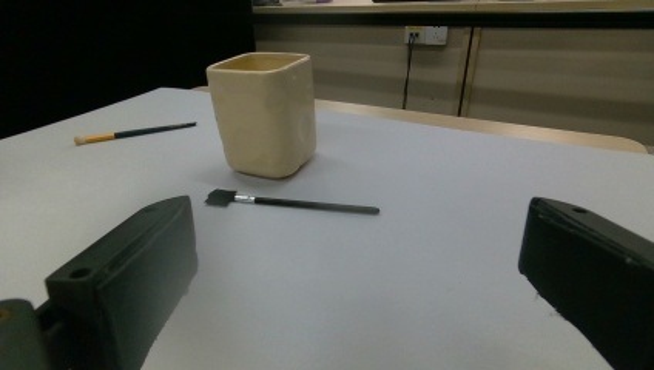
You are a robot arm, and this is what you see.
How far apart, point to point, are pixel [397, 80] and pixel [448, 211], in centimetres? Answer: ~134.9 centimetres
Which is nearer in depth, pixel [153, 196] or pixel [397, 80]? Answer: Going with pixel [153, 196].
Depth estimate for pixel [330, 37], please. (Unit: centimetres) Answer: That's 155.1 centimetres.
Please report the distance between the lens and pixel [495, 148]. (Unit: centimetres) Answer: That's 38.4 centimetres.
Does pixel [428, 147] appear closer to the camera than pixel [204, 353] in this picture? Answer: no
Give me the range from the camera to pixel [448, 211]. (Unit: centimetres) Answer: It's 28.8 centimetres away.
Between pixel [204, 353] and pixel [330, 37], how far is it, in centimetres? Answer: It's about 157.0 centimetres.
